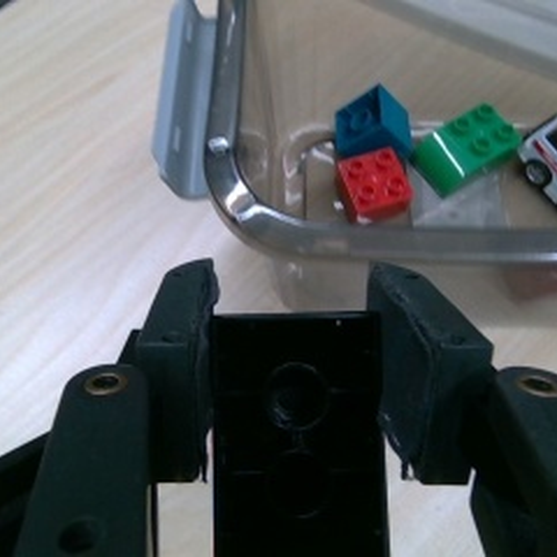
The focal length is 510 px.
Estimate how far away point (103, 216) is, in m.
0.299
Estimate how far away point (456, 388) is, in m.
0.076
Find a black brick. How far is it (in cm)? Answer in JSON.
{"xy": [302, 428], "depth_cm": 9.2}
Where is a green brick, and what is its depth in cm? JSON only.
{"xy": [467, 145], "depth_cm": 27.3}
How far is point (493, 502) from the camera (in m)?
0.070
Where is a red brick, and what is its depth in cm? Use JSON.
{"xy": [377, 184], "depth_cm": 26.9}
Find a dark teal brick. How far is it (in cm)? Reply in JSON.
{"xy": [372, 119], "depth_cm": 28.0}
